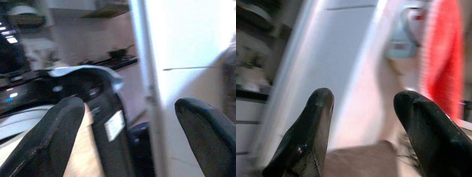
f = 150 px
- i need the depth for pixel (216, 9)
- 30.9 cm
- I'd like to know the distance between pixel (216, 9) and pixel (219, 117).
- 33.7 cm
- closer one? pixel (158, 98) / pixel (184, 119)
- Pixel (184, 119)
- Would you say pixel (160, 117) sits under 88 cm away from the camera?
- Yes
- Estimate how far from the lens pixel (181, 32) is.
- 36.1 cm
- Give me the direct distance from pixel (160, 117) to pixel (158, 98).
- 6.4 cm
